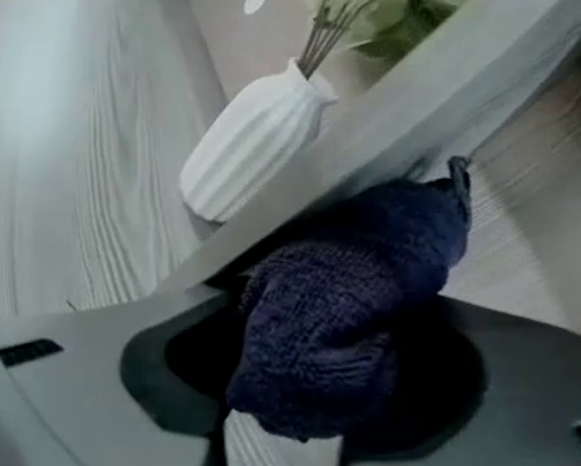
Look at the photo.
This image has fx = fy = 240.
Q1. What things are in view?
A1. A dark blue cloth, a white ribbed vase with stems, some green leaves, a pale raised edge, wood-grain surfaces and part of the gripper are in view.

Q2. How far from the camera would you say pixel (179, 17) is? In millimetres, please. Return JSON.
A2. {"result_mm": 268}

Q3. Give the depth of the cloth at (356, 267) relative to the camera. In millimetres, please. Return JSON.
A3. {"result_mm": 75}

Q4. how far away is pixel (192, 4) from the camera in this shot
In millimetres, please. Return JSON.
A4. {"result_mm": 301}

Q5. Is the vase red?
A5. No, the vase is white.

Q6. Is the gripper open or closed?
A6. Partly open, around the cloth.

Q7. Figure out whether pixel (228, 43) or pixel (250, 150) is nearer the camera. Return JSON.
A7. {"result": "pixel (250, 150)"}

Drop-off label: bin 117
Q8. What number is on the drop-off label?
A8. The drop-off label says bin 117.

